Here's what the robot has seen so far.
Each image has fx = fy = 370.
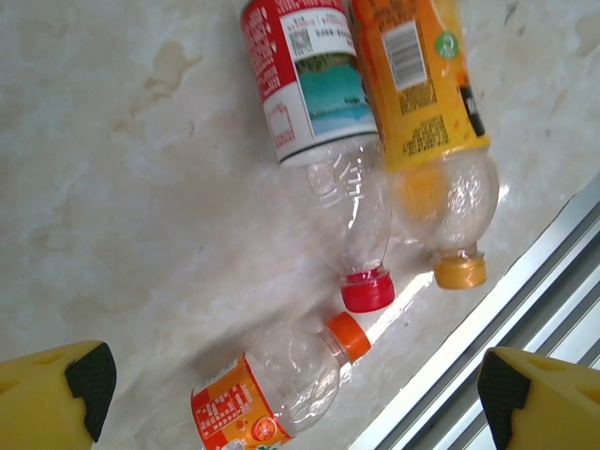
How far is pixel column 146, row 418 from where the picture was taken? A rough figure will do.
26 centimetres.
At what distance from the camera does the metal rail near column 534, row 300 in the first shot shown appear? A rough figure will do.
27 centimetres.
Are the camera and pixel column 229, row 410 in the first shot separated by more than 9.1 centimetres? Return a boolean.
True
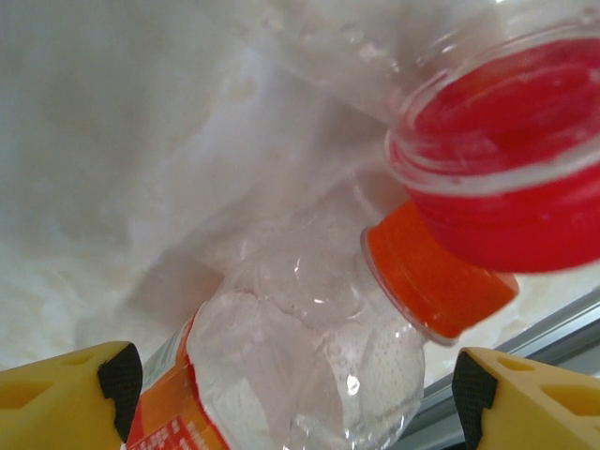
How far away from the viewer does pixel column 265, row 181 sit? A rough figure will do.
10 centimetres.
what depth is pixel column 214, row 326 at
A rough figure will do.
10 centimetres.
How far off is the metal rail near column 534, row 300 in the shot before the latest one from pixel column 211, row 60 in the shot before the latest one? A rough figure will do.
29 centimetres.
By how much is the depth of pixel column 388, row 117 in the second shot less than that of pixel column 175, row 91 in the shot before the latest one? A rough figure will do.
17 centimetres.
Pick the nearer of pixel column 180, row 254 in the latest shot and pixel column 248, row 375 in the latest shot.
Pixel column 248, row 375 in the latest shot.
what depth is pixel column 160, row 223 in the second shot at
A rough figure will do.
11 centimetres.
